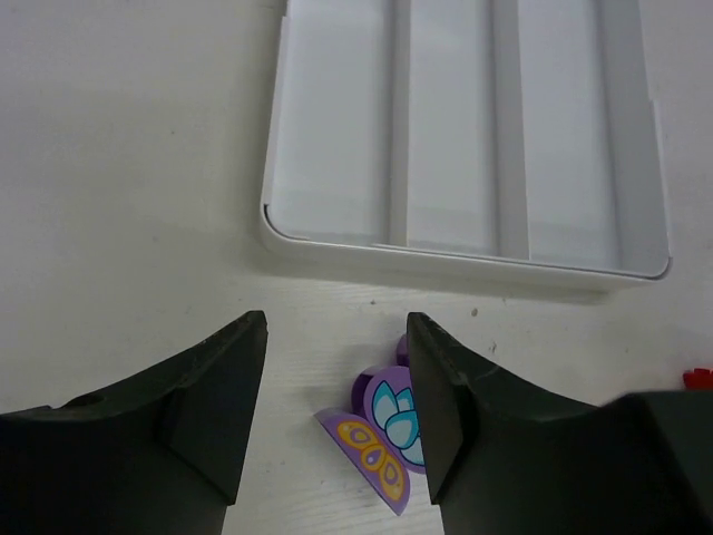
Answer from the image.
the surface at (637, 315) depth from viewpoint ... 12.7in.
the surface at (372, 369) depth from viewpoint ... 10.2in.
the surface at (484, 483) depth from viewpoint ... 2.7in.
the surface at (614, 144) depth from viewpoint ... 13.2in.
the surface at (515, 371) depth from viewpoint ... 11.4in.
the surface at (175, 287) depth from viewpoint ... 9.8in.
